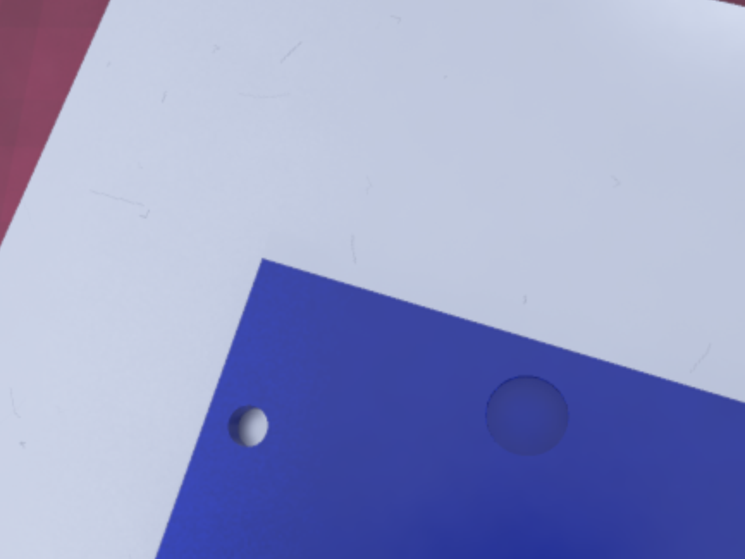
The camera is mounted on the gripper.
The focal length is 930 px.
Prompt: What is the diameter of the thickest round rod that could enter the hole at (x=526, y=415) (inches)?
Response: 0.9 in

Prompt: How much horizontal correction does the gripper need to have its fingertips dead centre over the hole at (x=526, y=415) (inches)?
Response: 2.0 in

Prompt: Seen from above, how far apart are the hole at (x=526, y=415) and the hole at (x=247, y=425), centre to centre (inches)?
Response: 3.2 in

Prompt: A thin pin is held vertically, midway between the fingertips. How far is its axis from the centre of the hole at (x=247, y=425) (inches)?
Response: 2.5 in

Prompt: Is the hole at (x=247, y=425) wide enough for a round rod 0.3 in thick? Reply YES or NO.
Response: YES

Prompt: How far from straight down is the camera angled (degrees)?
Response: 17 deg

